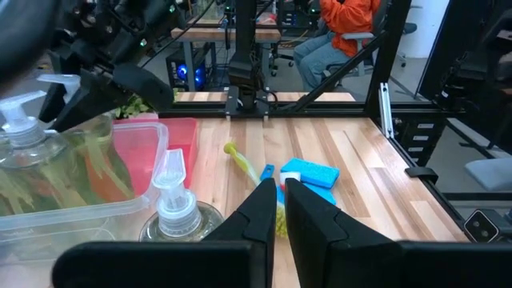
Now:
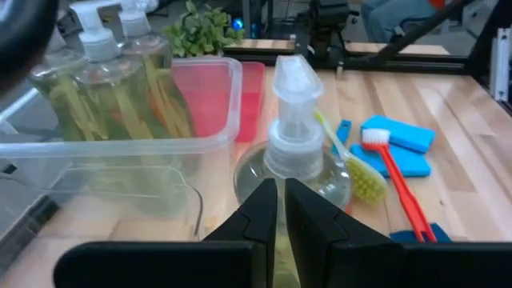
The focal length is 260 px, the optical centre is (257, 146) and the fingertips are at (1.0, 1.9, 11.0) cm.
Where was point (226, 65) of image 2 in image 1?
[154, 129]
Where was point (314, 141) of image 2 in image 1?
[189, 207]
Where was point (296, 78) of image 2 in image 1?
[173, 168]
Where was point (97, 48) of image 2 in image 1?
[22, 136]
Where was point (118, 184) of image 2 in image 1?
[48, 248]
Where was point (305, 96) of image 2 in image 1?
[175, 182]
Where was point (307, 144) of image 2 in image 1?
[184, 211]
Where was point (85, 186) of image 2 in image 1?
[12, 255]
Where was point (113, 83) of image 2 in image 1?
[41, 163]
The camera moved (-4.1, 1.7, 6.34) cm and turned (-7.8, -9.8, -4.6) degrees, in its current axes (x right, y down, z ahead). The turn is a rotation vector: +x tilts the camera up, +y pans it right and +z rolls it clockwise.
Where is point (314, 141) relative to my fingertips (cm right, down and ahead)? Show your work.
Match in image 1: (189, 207)
Lens distortion: small
With the camera's turn undone = (189, 207) rotated by (7.8, 9.8, 4.6) degrees = (233, 166)
Shift in x = 233 - 314 = -81 px
Pixels from centre = 233 - 257 = -24 px
Depth = (focal length · move right - pixels from centre · move ahead) / shift = (260 · (-4.1) - (-24) · 6.34) / (-81) = (-1066 - (-152.16)) / (-81) = -913.84 / (-81) = 11.3 cm
Right of the camera = (x - centre x) · depth / focal length = (314 - 257) · 11.3 / 260 = 2.5 cm
Down from the camera = (y - centre y) · depth / focal length = (141 - 146) · 11.3 / 260 = -0.2 cm
Offset = (right, down, depth) - fingertips = (2.5, -0.2, 11.3) - (1.0, 1.9, 11.0) = (1.5, -2.1, 0.3) cm
Between the fingers? no
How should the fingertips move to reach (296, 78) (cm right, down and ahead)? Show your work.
Match in image 1: (173, 168)
Lens distortion: small
With the camera's turn undone = (173, 168) rotated by (7.8, 9.8, 4.6) degrees = (220, 128)
Shift in x = 220 - 296 = -76 px
Pixels from centre = 220 - 257 = -37 px
Depth = (focal length · move right - pixels from centre · move ahead) / shift = (260 · (-4.1) - (-37) · 6.34) / (-76) = (-1066 - (-234.58)) / (-76) = -831.42 / (-76) = 10.9 cm
Right of the camera = (x - centre x) · depth / focal length = (296 - 257) · 10.9 / 260 = 1.6 cm
Down from the camera = (y - centre y) · depth / focal length = (78 - 146) · 10.9 / 260 = -2.9 cm
Offset = (right, down, depth) - fingertips = (1.6, -2.9, 10.9) - (1.0, 1.9, 11.0) = (0.6, -4.8, -0.1) cm
Between the fingers? no
